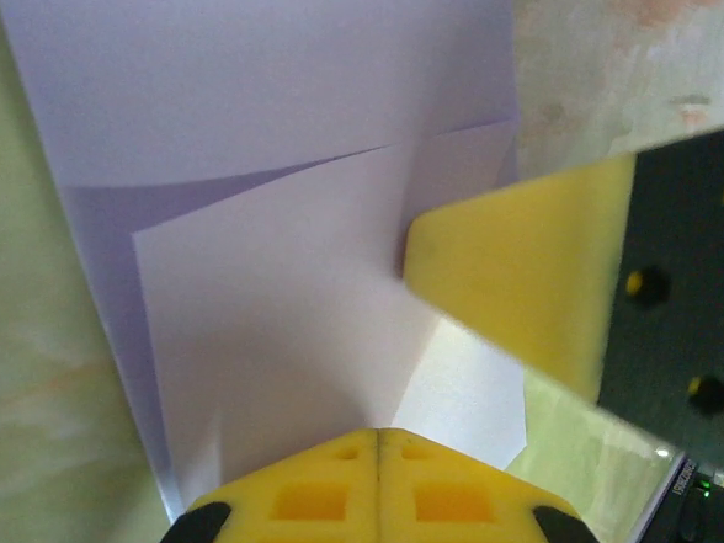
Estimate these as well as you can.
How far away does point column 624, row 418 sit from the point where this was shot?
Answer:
Around 66mm.
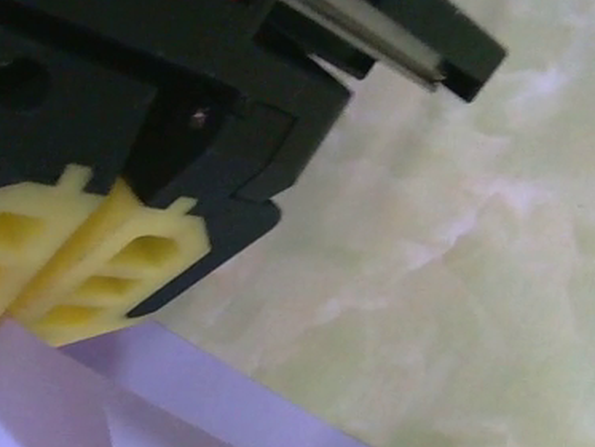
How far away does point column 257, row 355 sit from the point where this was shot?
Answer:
Around 155mm.
